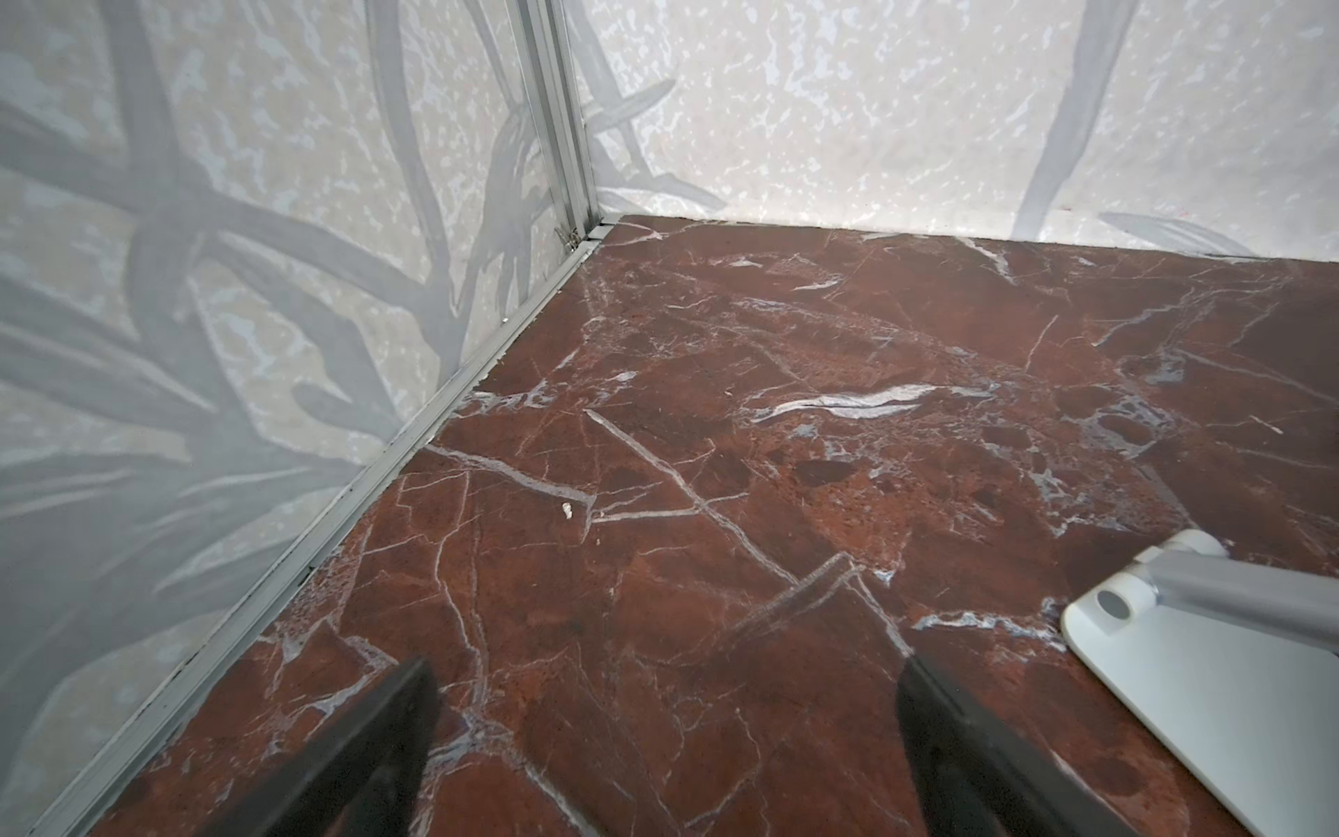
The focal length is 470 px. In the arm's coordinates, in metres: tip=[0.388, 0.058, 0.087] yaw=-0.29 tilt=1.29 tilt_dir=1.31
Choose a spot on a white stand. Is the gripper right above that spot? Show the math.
White stand: pixel (1178, 629)
Going straight down, the gripper lands at: (688, 786)
Error right in the image ≈ 0.153 m
Error up in the image ≈ 0.028 m
Image right, in the arm's axes = (cos(yaw), sin(yaw)) = (cos(-0.29), sin(-0.29)) = (0.958, -0.286)
Image up, in the arm's axes = (-sin(yaw), cos(yaw)) = (0.286, 0.958)
Move = error right × image right + error up × image up = 0.153 × (0.958, -0.286) + 0.028 × (0.286, 0.958) = (0.155, -0.017) m
Target = tip + move = (0.388, 0.058) + (0.155, -0.017) = (0.543, 0.041) m
Length of the move = √(0.155² + (-0.017)²) = 0.156 m
Lined up (within 0.02 m)? 0.156 ≥ 0.02, so no
